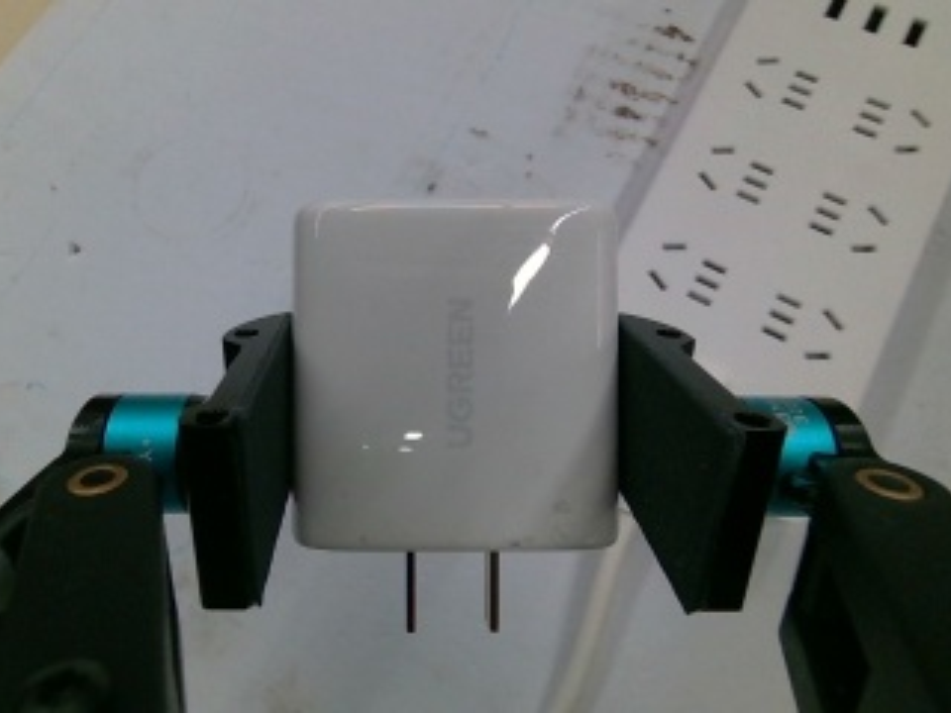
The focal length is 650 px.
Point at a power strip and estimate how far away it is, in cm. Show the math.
Pixel: (780, 239)
Edges: (690, 116), (938, 223)
Apparent span = √((938 - 690)² + (223 - 116)²) = 270 px
Actual span ≈ 8.6 cm
Distance = focal length · actual span / apparent span = 650 · 8.6 / 270 = 20.7 cm
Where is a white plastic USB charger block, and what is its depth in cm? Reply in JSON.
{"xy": [456, 328], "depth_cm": 7.8}
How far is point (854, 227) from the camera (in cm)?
21.0
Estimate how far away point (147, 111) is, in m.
0.282
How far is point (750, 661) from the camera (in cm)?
20.1
